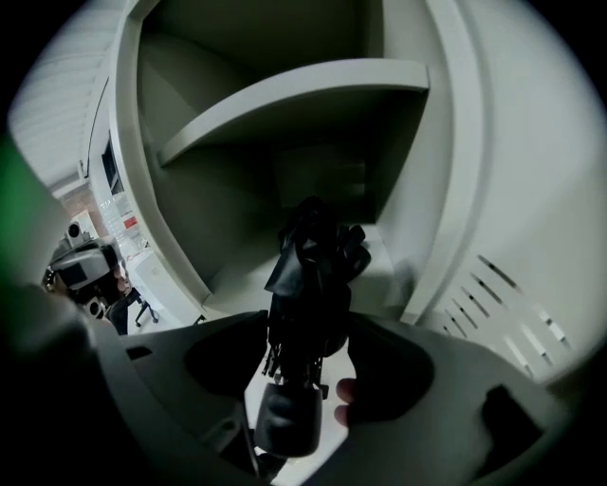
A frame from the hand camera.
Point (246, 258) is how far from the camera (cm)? Somewhere near 26.3 centimeters.
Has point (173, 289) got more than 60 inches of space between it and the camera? no
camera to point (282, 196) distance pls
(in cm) The camera is 49.3 centimeters from point (282, 196).
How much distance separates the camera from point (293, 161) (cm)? Its depth is about 42.7 centimeters.
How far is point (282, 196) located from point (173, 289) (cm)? About 115.1 centimeters, straight-line.
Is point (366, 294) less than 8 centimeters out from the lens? no
